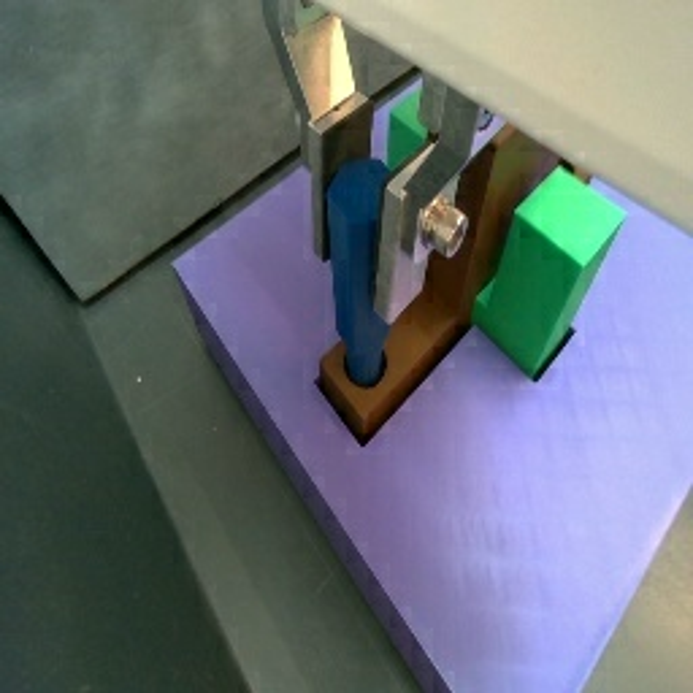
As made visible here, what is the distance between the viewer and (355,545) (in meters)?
0.166

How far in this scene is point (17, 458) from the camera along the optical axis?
6.19 inches

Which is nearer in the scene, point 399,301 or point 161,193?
point 399,301

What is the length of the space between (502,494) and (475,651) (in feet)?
0.152

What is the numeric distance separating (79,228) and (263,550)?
20.8 centimetres

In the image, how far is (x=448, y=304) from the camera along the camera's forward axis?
19.7 centimetres

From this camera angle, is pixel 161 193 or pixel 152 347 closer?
pixel 152 347

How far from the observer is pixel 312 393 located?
0.195 m

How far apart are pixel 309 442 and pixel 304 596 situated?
0.212ft

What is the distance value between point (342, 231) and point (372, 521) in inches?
3.45

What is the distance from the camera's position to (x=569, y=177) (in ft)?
0.557

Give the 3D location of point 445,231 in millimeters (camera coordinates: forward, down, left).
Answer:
(110, -23, -28)

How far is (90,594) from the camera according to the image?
14.8cm

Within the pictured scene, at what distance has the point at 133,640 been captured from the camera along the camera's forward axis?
0.501 ft

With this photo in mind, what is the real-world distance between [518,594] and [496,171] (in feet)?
0.376

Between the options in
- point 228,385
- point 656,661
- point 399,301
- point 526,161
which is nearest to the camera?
point 399,301

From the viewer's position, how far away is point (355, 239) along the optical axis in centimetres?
13.2

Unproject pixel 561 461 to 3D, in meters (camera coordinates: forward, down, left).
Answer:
(0.175, 0.035, -0.093)

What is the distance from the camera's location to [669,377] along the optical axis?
190 mm

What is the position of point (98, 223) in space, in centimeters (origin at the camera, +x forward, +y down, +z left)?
(29.2, -6.6, 16.6)

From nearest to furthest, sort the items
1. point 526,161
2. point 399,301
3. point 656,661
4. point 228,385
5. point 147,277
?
point 399,301, point 526,161, point 656,661, point 228,385, point 147,277

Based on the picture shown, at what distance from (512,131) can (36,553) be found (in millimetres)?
191

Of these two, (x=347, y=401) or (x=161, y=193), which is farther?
(x=161, y=193)
